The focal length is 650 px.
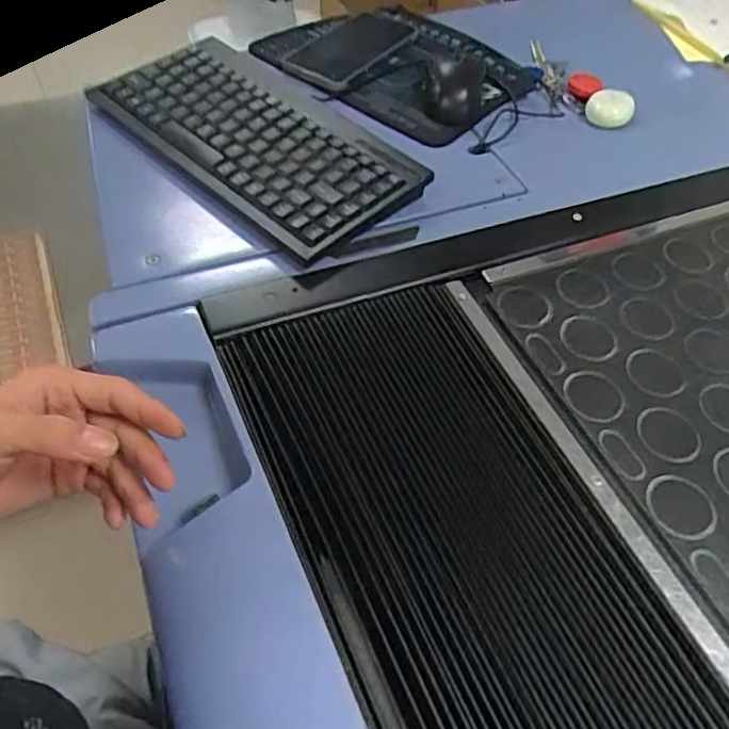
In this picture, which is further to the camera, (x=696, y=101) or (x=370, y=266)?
(x=696, y=101)

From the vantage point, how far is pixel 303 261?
48.5 cm

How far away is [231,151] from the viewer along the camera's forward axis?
535 mm

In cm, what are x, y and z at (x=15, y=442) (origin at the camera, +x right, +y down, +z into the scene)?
(-16.2, 3.6, 30.1)

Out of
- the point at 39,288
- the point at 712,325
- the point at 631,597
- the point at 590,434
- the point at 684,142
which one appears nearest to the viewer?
the point at 631,597

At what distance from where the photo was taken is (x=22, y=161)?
91.3 centimetres

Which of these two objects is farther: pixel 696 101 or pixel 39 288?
pixel 39 288

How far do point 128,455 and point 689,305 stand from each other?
1.384 ft

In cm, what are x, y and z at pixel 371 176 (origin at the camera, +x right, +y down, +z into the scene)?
(0.6, -15.3, 52.6)

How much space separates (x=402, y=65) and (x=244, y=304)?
0.365 meters

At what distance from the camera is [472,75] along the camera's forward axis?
26.00 inches

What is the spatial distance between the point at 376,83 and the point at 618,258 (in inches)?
12.15

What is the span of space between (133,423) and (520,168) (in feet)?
1.397

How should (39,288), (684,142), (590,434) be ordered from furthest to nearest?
(39,288), (684,142), (590,434)

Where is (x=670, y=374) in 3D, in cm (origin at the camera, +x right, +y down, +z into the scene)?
(21.8, 0.7, 46.1)

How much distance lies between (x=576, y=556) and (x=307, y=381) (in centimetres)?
19.5

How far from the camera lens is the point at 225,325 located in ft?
1.492

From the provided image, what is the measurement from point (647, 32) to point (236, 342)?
2.375ft

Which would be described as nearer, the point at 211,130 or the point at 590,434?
the point at 590,434

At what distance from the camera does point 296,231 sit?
48.8cm

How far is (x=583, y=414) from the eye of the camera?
1.429 ft

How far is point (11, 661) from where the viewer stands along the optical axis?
48.6cm

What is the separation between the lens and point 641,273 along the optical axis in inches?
20.51
